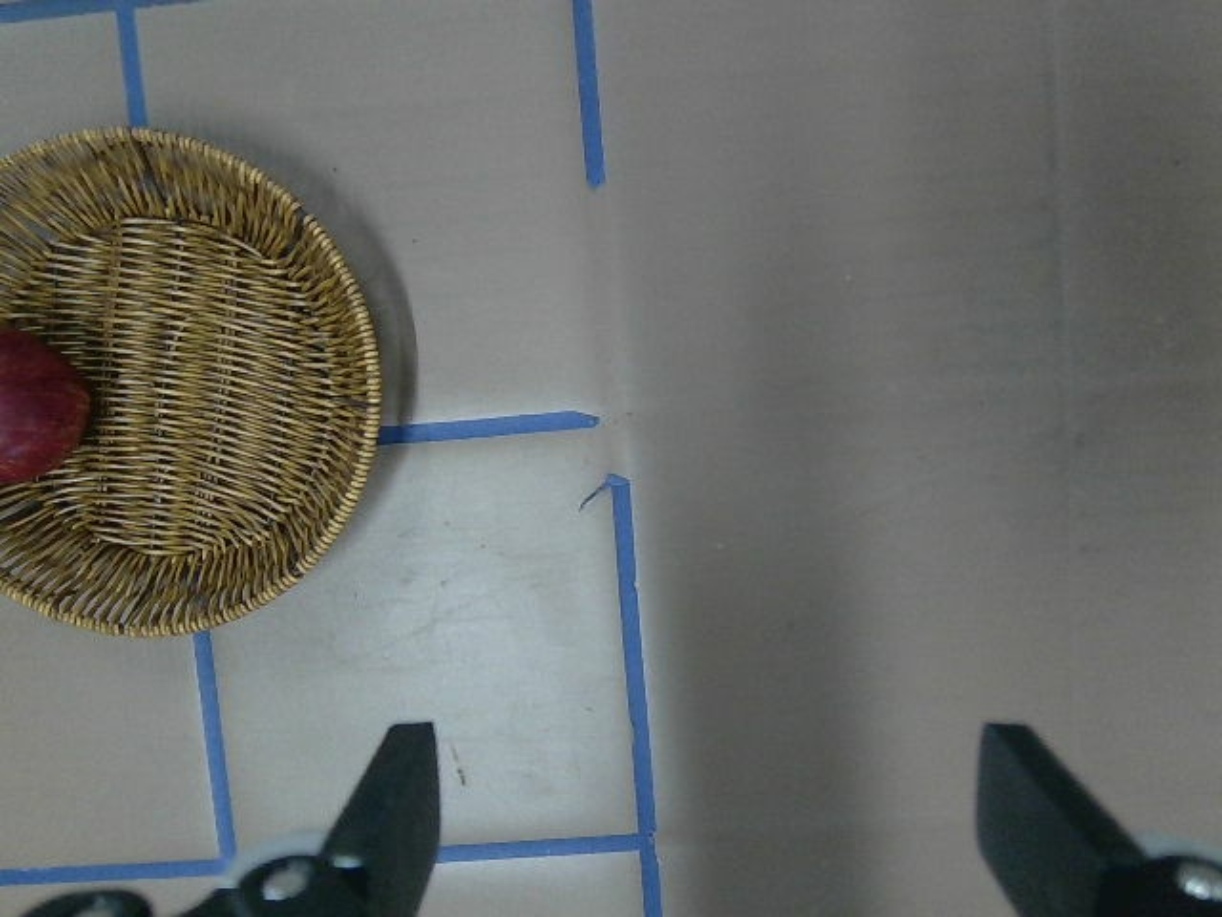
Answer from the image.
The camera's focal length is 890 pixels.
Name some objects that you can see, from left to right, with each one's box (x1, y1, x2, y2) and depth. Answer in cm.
wicker basket: [0, 128, 380, 636]; 46.5 cm
red apple: [0, 329, 90, 485]; 42.3 cm

